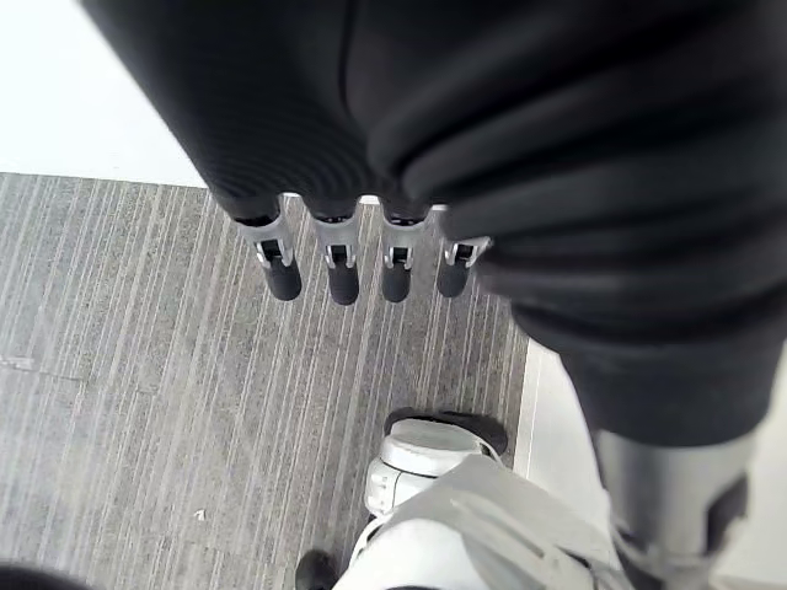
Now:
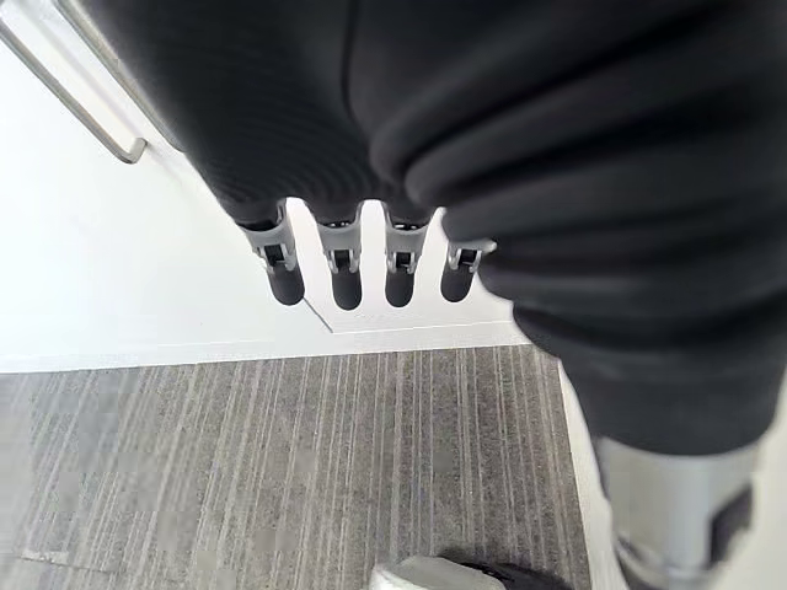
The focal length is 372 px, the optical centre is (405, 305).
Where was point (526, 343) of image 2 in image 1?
hidden
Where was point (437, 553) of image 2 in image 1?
[394, 395]
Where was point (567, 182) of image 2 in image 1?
on the gripper
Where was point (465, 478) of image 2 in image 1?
[430, 336]
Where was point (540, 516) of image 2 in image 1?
[488, 374]
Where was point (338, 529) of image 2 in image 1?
[308, 364]
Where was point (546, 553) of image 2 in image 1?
[486, 402]
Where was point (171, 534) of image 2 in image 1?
[142, 351]
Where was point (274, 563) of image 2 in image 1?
[245, 385]
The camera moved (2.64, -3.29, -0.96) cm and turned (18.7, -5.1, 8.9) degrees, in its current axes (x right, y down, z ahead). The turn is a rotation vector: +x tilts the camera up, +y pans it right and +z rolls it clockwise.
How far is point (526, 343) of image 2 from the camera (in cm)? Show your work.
Same point in image 1: hidden, so can't triangulate
Estimated depth ≈ 66.6 cm
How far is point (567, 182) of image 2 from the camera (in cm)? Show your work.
Same point in image 1: it moves with the camera, so can't triangulate
Estimated depth ≈ 6.1 cm
